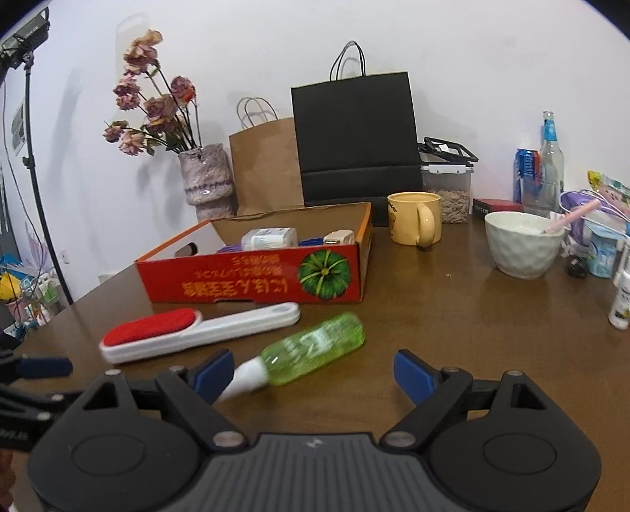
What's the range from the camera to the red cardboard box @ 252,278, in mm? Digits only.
340
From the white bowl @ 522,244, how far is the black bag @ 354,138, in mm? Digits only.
391
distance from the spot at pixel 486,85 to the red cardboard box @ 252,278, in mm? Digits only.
668
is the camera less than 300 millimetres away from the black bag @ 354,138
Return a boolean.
false
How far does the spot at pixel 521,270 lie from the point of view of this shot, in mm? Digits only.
308
